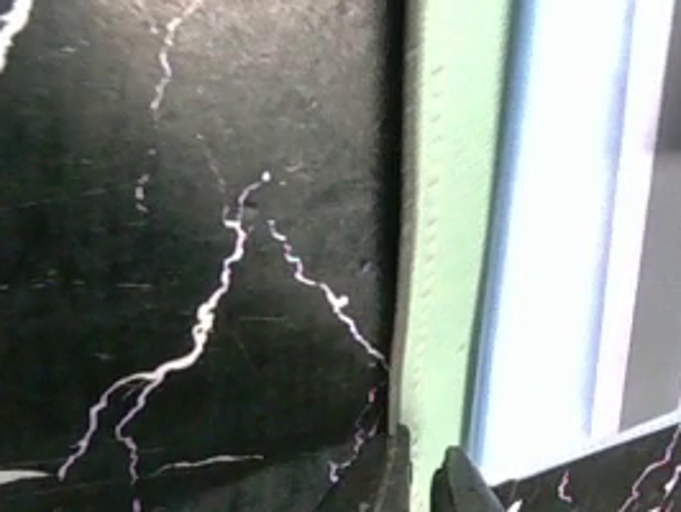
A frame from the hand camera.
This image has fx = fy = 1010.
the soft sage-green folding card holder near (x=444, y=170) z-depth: 13.3 cm.
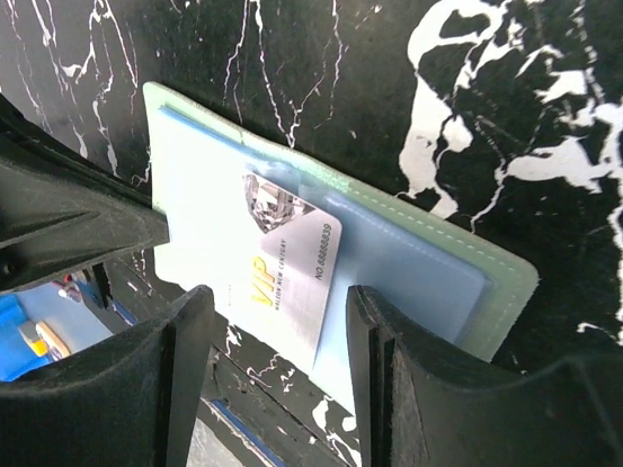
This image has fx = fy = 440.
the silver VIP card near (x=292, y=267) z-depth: 16.0 cm.
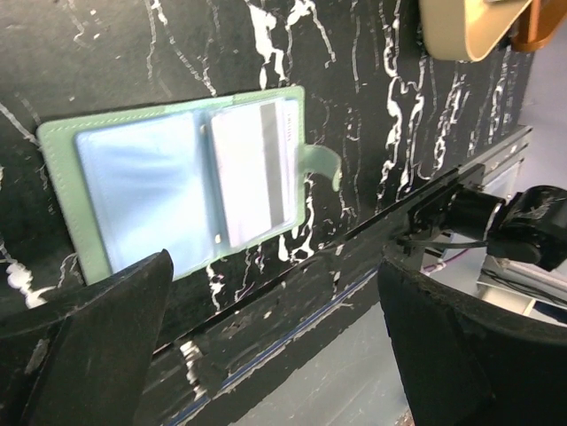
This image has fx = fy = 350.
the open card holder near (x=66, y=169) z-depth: 15.6 cm.
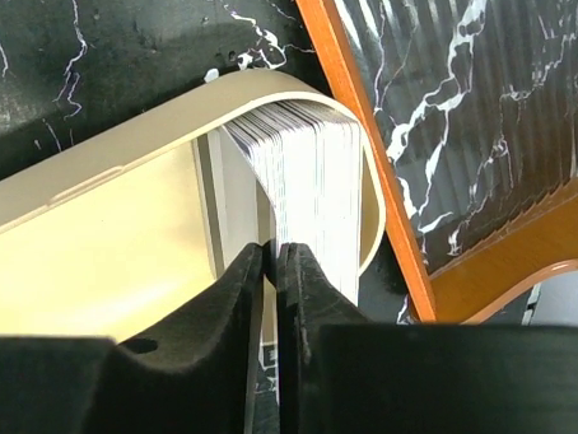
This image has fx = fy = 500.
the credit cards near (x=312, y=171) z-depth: 16.2 cm.
